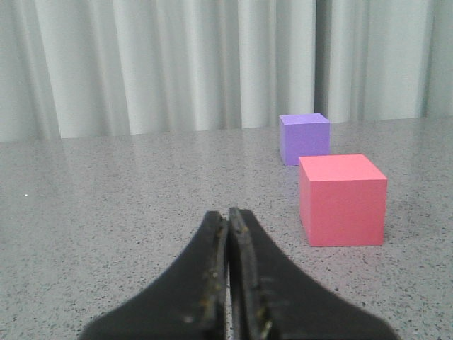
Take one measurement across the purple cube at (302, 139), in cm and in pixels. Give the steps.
Real span ≈ 6.6 cm
Edges: (280, 139), (329, 139)
Span in pixels = 329 − 280 = 49 px
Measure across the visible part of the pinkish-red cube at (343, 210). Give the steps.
Real span ≈ 8.1 cm
Edges: (343, 155), (343, 245)
Span in pixels = 245 − 155 = 90 px
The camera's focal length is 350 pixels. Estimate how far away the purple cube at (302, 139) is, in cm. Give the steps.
Distance from the camera = focal length × real span ÷ span in pixels = 350 × 6.6 ÷ 49 = 47.1 cm
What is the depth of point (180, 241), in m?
0.32
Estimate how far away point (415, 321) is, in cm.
21.3
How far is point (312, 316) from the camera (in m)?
0.06
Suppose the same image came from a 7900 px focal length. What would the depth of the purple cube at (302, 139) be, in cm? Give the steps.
Distance from the camera = focal length × real span ÷ span in pixels = 7900 × 6.6 ÷ 49 = 1064.1 cm
